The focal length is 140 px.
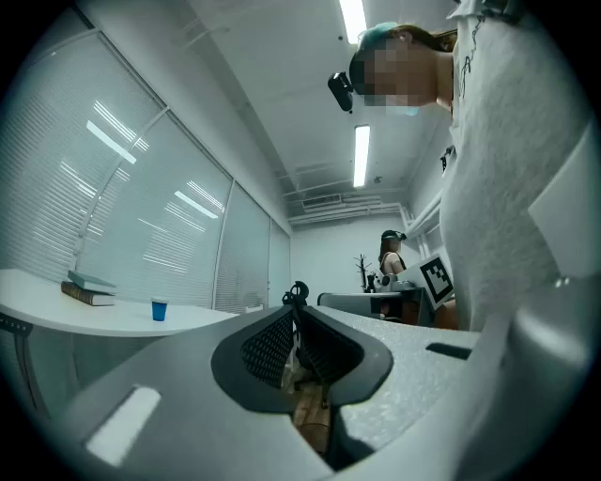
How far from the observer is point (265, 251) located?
2.289 metres

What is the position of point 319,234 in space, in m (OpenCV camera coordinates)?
(0.544, 0.003, 3.750)

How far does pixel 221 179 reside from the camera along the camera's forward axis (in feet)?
4.885

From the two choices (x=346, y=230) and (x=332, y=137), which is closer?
(x=332, y=137)

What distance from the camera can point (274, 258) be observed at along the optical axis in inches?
102.31

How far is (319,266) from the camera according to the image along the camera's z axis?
3.386 meters

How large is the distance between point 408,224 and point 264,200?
3.212 meters

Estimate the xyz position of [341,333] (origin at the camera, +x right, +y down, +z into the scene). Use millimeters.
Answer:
(23, 53, 66)

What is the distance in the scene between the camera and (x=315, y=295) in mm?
3123

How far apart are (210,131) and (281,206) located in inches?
85.52

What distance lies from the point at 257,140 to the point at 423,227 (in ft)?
12.159

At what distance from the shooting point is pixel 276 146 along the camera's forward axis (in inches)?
92.34

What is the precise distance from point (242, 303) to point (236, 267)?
17.82 inches

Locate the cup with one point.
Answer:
[160,309]

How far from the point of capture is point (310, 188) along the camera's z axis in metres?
2.973

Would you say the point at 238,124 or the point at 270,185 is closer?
the point at 238,124

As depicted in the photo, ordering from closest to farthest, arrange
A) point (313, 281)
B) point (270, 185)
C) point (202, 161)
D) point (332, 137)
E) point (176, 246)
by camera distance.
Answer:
point (176, 246) < point (202, 161) < point (332, 137) < point (270, 185) < point (313, 281)

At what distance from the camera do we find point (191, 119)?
981 mm
